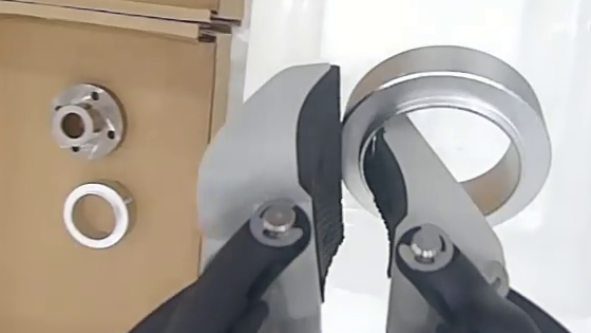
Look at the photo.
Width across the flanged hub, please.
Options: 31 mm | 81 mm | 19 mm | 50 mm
50 mm
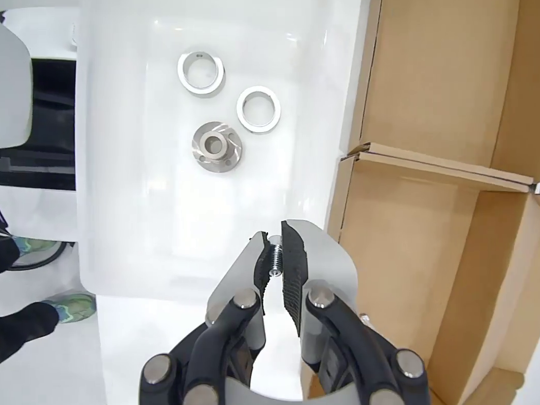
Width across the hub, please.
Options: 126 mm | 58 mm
58 mm
